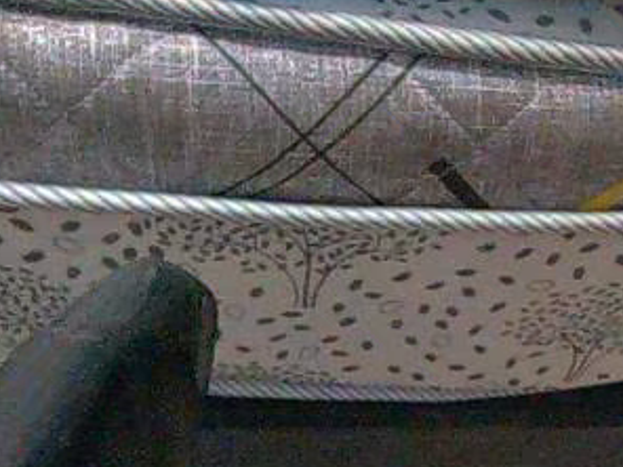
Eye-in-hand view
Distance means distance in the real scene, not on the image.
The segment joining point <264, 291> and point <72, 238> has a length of 2.9 inches.
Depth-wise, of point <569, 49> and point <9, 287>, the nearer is point <569, 49>.
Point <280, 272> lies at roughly 13.2 inches from the camera.
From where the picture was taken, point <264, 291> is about 13.6 inches away.
